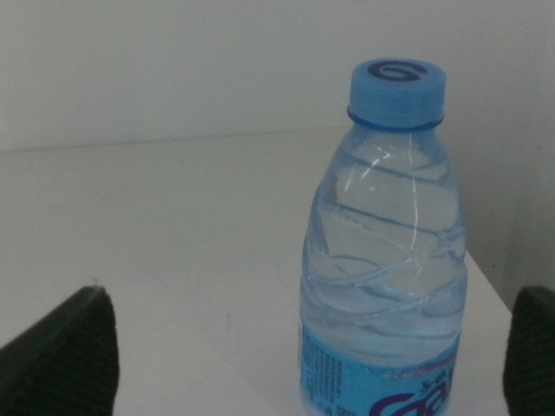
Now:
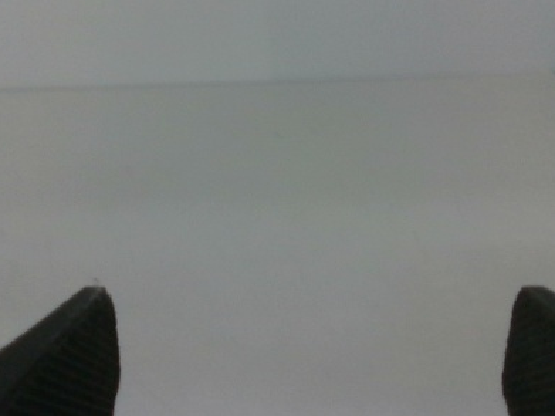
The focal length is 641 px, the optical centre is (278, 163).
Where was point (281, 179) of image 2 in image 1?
[57, 259]
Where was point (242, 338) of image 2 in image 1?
out of view
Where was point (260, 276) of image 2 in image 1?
hidden
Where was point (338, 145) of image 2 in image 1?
[137, 213]
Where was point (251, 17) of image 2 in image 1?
[29, 67]
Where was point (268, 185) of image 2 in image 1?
[38, 267]
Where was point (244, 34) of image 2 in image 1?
[22, 88]
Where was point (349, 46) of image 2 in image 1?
[154, 100]
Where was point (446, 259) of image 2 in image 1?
[264, 341]
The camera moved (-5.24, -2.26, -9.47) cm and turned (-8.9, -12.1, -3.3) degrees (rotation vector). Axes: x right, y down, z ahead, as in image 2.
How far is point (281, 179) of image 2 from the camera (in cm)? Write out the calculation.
In image 1: (57, 259)
Lens distortion: small
With the camera's turn undone = (57, 259) rotated by (8.9, 12.1, 3.3) degrees = (200, 148)
Disparity in x = 200 - 281 = -81 px
Pixels from centre = 200 - 278 = -78 px
Depth = (focal length · move right - pixels from centre · move ahead) / disparity = (641 · (-5.24) - (-78) · (-9.47)) / (-81) = (-3358.84 - 738.66) / (-81) = -4097.5 / (-81) = 50.6 cm
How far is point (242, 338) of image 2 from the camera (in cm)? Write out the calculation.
In image 1: out of view, so can't triangulate
Depth ≈ 38.2 cm
